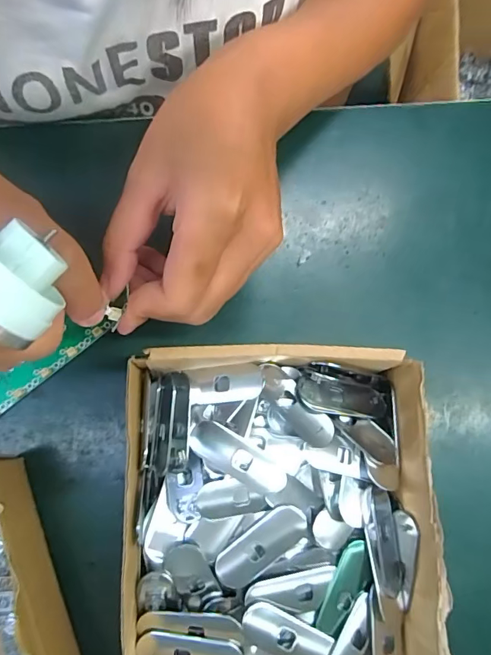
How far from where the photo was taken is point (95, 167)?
307 mm

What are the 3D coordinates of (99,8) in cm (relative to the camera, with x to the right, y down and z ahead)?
(-7.1, -15.2, 20.8)

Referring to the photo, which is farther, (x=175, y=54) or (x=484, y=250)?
(x=484, y=250)

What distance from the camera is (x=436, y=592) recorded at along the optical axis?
0.635ft

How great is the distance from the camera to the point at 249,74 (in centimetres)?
20.2

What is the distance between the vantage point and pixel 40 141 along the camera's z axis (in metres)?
0.29

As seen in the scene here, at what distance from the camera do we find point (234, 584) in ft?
0.66

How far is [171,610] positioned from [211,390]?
0.348 feet

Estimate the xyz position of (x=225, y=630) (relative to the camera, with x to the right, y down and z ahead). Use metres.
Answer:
(-0.010, 0.139, 0.194)

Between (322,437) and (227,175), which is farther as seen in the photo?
(322,437)

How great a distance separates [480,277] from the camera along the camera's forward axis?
0.29m

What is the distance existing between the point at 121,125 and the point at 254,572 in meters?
0.29

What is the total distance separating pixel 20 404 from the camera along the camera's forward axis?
243mm

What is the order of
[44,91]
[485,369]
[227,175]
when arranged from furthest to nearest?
[485,369] > [44,91] > [227,175]

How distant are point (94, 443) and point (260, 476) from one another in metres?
0.10

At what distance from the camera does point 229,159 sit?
0.17m

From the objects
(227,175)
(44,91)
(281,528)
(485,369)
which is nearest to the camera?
(227,175)

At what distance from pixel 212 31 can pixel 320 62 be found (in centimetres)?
6.2

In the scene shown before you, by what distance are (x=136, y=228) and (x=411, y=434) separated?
161 mm

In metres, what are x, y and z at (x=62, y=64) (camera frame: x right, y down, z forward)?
(-0.098, -0.140, 0.230)

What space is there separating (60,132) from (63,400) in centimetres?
18.4

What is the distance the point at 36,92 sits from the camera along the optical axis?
0.24 meters

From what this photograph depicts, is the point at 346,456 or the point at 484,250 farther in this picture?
the point at 484,250
